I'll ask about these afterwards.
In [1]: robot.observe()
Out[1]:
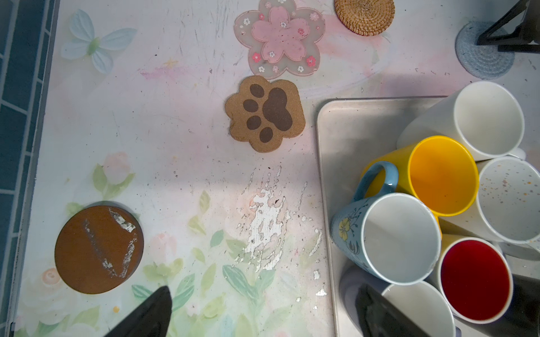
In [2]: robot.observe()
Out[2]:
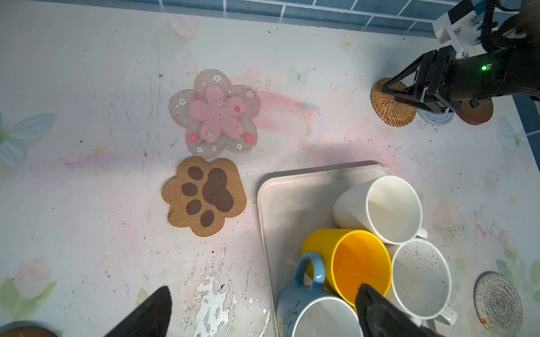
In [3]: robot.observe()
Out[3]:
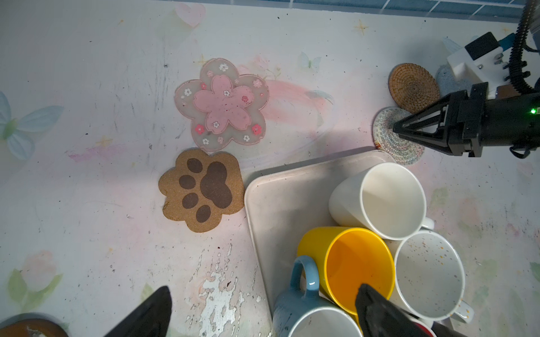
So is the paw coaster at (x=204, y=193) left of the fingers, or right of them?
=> left
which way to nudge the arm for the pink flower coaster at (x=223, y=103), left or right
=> left
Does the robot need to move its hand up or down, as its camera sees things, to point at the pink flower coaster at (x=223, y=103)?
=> up
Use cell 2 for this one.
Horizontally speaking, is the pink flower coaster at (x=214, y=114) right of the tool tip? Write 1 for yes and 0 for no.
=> 0
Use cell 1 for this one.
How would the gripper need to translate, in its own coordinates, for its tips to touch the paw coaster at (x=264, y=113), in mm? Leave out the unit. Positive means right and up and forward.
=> (+5, +44, +254)
